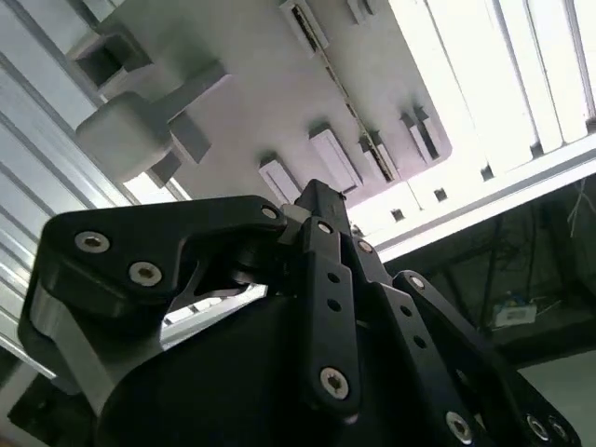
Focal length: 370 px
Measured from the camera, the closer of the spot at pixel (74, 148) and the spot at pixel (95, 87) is the spot at pixel (95, 87).
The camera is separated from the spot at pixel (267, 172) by 29.3 cm.
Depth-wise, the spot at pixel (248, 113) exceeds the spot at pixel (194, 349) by 21.1 cm.
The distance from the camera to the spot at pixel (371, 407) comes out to 7.1 cm.
